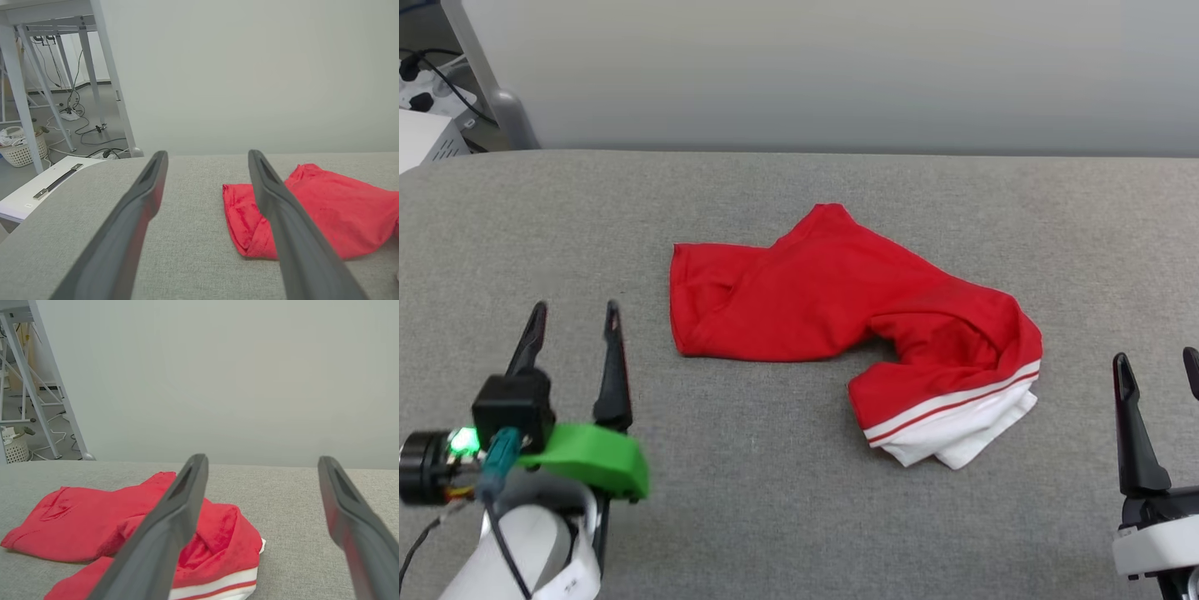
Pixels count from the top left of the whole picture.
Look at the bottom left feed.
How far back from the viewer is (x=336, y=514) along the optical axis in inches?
3.07

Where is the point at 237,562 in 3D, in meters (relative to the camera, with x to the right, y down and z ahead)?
(0.032, 0.093, 0.231)

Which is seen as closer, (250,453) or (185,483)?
(185,483)

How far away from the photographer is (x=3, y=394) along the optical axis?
8.516ft

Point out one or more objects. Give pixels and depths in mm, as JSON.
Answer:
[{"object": "garment", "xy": [84, 524], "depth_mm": 362}]

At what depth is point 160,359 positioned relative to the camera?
2.248 ft

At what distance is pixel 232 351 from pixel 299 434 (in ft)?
0.795

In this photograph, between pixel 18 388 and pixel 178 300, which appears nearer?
pixel 178 300

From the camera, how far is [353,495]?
0.259 feet

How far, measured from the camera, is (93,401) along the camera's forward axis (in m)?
0.838

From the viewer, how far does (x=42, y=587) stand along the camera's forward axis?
30.9 cm

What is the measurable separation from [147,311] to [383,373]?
0.528 m

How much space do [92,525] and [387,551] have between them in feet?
1.122

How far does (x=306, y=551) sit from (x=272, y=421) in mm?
401

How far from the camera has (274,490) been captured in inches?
15.26

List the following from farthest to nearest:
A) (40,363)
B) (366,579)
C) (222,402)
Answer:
(40,363), (222,402), (366,579)

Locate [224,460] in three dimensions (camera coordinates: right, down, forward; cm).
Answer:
(6.7, 2.8, 73.8)

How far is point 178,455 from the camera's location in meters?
0.799
